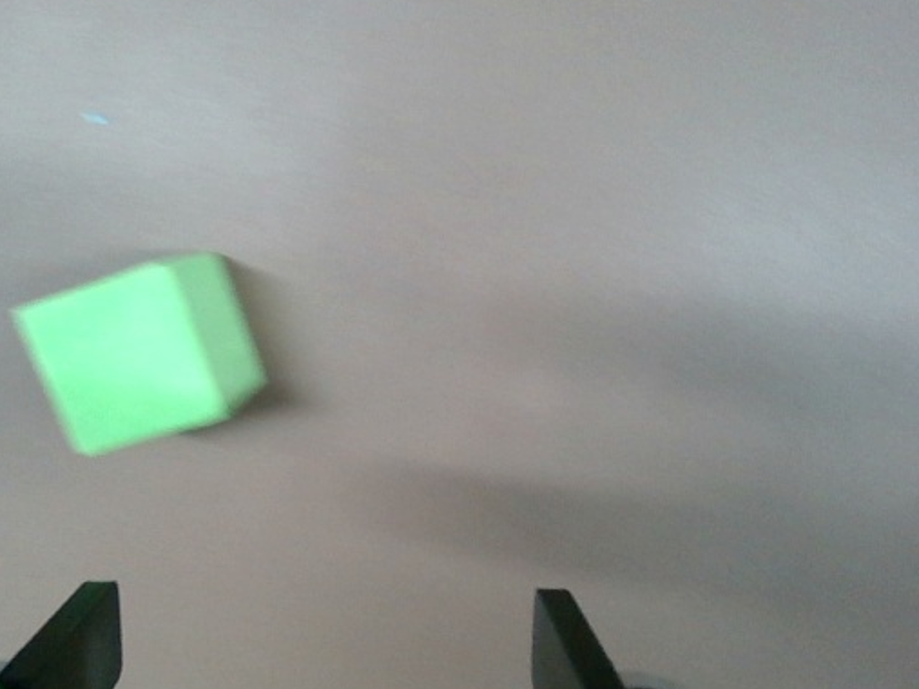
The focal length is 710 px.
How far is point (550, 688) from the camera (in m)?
0.135
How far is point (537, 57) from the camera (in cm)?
27.8
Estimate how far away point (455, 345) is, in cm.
30.3
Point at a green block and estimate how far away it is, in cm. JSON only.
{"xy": [142, 354], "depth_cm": 25.4}
